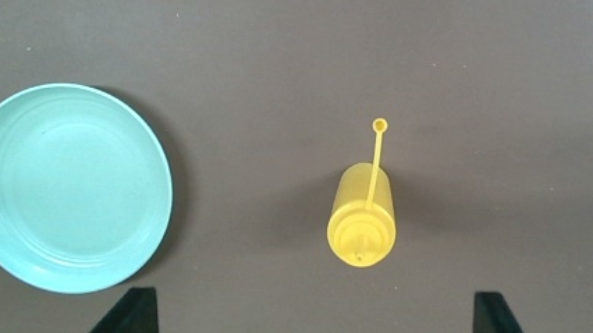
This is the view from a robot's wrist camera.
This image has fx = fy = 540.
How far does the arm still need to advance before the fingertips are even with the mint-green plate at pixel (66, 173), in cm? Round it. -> ~35cm
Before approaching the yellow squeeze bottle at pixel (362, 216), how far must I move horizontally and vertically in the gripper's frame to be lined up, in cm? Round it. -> right by 2cm; down by 4cm
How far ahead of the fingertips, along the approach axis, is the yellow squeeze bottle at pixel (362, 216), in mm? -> ~198mm
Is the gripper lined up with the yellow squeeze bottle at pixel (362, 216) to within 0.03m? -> no
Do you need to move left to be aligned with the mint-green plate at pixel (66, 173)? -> yes
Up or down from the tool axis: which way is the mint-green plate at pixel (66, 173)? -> down
